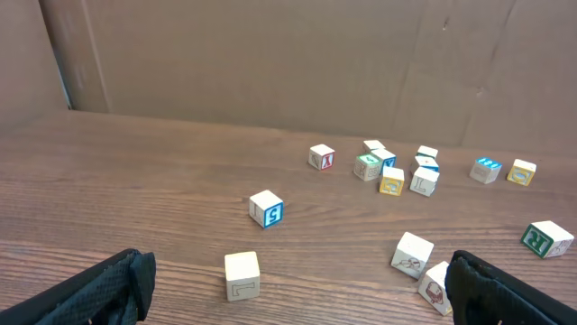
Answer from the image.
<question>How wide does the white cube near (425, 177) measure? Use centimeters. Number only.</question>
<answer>3.2</answer>
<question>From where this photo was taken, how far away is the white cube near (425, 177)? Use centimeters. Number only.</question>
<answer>43.2</answer>
